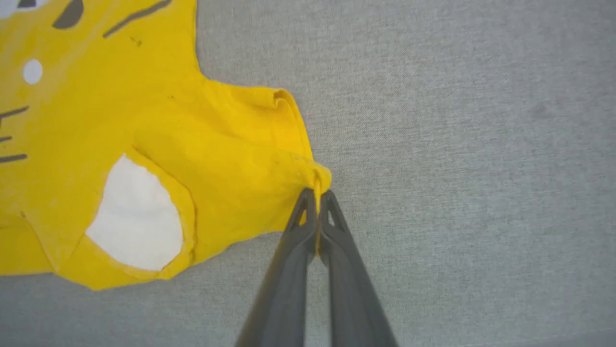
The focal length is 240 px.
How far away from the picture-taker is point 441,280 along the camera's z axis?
0.443 ft

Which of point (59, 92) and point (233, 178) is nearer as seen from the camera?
point (233, 178)

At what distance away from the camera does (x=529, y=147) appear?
0.137 m

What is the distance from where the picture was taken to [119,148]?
0.155m

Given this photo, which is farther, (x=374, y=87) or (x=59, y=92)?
(x=59, y=92)

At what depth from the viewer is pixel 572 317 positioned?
13.0 centimetres

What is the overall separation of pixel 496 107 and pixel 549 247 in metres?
0.087

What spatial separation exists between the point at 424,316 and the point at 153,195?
7.00 inches

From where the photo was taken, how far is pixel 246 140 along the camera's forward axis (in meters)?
0.144

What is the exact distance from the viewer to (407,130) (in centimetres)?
14.2

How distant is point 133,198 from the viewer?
0.150m

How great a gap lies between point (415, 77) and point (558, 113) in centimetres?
8.8

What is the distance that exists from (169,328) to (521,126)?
0.262 meters

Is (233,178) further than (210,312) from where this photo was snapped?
No

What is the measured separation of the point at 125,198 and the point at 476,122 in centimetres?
22.4

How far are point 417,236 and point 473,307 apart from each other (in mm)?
51

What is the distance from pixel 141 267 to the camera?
0.503 ft

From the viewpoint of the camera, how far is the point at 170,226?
14.8cm

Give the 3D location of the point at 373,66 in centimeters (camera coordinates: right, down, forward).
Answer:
(4.0, -6.5, 14.7)

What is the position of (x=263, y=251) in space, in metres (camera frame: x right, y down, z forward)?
(-0.029, 0.050, 0.151)

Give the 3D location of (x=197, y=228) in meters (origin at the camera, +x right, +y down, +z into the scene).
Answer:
(-0.071, 0.036, 0.149)
